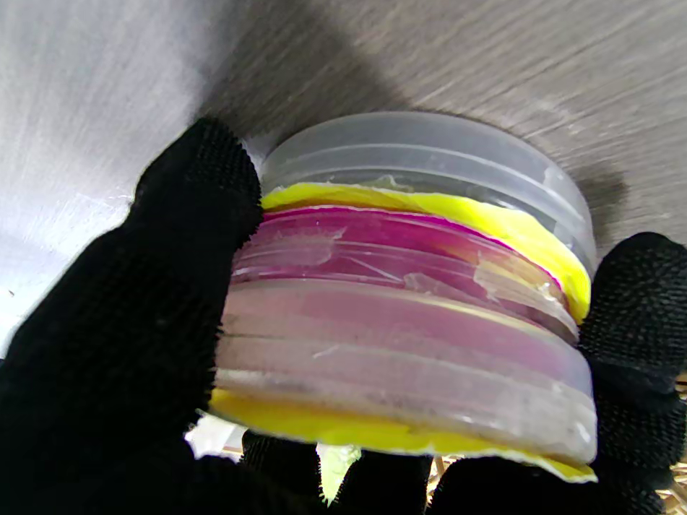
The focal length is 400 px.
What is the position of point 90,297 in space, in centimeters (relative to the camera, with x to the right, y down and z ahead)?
(-3.4, 0.5, 5.5)

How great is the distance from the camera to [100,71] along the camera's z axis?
3.25 inches

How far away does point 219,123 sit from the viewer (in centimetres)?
8.6

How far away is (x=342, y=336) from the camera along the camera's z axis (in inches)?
2.44

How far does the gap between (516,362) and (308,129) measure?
59 millimetres

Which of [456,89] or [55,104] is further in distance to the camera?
[55,104]

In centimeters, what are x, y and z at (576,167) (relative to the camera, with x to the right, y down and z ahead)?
(4.6, -1.8, 7.5)

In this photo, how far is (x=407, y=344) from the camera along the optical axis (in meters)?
0.060

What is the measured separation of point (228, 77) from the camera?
7.6 centimetres

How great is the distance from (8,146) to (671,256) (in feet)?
0.543

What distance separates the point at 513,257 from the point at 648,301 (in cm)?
2.8

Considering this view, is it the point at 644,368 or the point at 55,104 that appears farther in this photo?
the point at 55,104

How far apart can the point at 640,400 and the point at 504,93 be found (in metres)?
0.065

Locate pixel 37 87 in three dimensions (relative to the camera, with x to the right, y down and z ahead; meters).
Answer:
(-0.066, -0.037, 0.091)

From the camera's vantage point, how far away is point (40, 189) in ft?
0.443

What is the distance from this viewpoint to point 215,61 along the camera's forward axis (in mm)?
74

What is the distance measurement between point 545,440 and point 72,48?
110mm

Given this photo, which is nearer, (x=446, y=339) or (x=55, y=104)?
(x=446, y=339)

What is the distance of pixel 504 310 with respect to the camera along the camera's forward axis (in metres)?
0.067

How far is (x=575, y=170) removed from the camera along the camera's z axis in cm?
7.6
